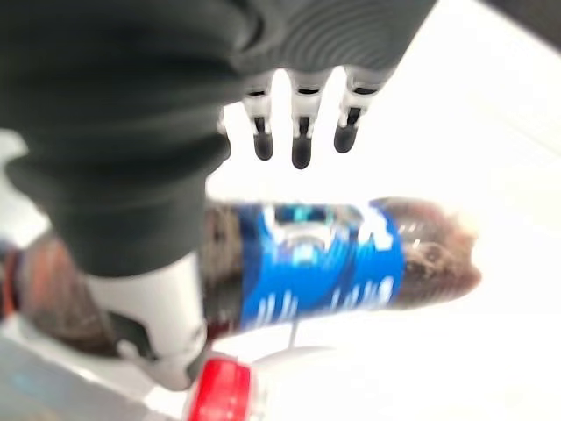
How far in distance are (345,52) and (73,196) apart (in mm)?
72

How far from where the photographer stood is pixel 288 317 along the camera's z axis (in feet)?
0.39

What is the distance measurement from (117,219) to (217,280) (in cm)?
5.3

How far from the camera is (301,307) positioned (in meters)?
0.12

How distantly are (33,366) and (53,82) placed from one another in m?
0.23

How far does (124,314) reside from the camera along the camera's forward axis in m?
0.07

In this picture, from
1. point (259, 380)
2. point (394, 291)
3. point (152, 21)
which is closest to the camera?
point (152, 21)

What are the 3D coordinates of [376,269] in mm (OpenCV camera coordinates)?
(48, 20, 121)

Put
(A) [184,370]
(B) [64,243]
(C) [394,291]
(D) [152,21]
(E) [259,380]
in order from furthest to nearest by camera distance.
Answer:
1. (E) [259,380]
2. (C) [394,291]
3. (A) [184,370]
4. (B) [64,243]
5. (D) [152,21]

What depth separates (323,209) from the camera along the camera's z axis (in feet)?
0.40

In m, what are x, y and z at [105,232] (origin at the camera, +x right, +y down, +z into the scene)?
(-0.036, 0.002, 0.062)

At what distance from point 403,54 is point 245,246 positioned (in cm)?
8.0

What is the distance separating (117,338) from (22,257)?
0.06 m

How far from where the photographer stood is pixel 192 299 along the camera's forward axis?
82 millimetres

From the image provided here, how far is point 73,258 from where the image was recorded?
67mm

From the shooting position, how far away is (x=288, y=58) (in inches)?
2.76

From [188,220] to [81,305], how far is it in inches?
2.47

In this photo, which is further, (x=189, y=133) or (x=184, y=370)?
(x=184, y=370)

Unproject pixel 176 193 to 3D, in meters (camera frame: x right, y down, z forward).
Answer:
(-0.019, -0.007, 0.059)

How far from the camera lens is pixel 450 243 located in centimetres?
13.5

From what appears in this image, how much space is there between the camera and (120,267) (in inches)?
2.63

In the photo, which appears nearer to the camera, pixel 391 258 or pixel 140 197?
pixel 140 197

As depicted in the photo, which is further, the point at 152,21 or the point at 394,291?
the point at 394,291
